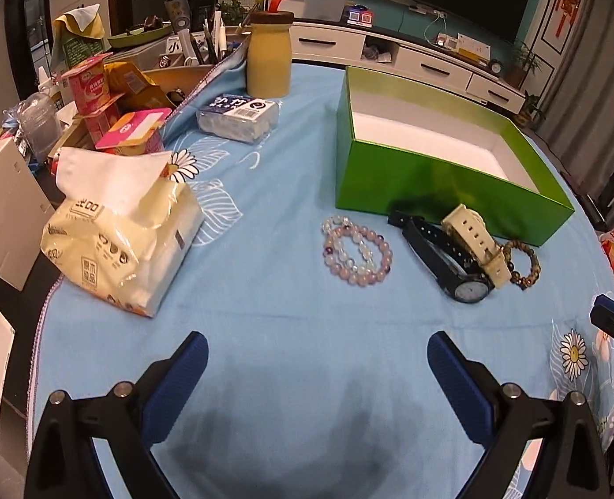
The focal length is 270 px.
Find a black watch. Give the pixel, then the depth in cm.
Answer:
(445, 263), 19.4 cm

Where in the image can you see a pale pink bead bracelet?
(357,257)

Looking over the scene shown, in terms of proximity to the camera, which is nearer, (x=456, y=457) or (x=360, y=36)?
(x=456, y=457)

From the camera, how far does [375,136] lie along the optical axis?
320 mm

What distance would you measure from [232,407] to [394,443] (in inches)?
4.13

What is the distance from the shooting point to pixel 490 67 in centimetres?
142.6

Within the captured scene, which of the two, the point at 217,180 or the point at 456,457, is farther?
the point at 217,180

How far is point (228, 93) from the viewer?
31.5 cm

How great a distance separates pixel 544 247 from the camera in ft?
0.830

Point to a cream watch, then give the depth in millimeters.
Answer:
(476, 237), 178 millimeters

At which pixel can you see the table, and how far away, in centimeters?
[273, 303], 18.4 centimeters

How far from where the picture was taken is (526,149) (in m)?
0.274

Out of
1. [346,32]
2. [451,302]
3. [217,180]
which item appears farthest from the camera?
[346,32]

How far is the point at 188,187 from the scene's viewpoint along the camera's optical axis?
0.587 feet

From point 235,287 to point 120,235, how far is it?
0.291 feet

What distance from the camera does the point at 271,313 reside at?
0.589ft

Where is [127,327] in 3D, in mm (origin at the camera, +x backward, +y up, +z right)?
(-158, -55, -129)

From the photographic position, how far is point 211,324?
17.0 centimetres

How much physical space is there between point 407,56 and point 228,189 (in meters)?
1.848

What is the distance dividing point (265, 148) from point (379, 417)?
27.4cm

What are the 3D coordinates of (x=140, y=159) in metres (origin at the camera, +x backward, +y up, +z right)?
(-0.159, 0.064, -0.119)
